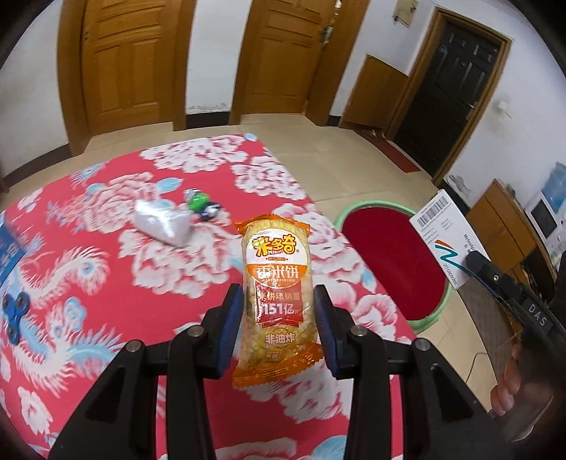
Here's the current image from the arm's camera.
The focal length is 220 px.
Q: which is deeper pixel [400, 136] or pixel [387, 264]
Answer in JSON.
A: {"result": "pixel [400, 136]"}
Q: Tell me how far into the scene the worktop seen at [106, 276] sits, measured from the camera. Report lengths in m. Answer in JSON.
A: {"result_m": 0.168}
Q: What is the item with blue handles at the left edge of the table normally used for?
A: Cutting things
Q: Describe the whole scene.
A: An orange packet stands out among a few small items on a table with a bright floral covering, with black gripper fingers in front of it. To the right are a round red container with a green rim and a person's hand by a black device next to a white item with a barcode. Wooden doors and a tiled floor are in the background.
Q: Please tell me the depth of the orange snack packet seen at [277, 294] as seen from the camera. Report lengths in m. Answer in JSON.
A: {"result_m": 0.110}
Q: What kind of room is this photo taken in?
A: An indoor room, apparently in a home
